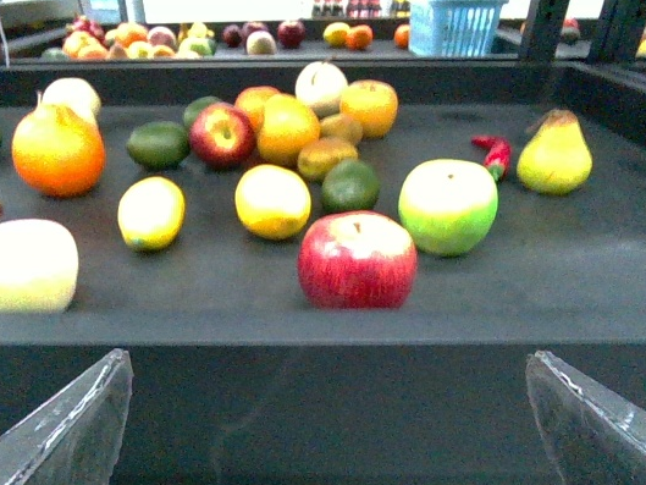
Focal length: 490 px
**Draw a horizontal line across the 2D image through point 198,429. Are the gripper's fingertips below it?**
no

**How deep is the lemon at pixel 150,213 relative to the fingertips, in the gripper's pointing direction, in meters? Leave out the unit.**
0.325

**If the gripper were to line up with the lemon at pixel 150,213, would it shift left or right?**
left

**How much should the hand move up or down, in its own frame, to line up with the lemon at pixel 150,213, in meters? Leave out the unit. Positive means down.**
0.114

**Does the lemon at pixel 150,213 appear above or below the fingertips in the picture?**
above

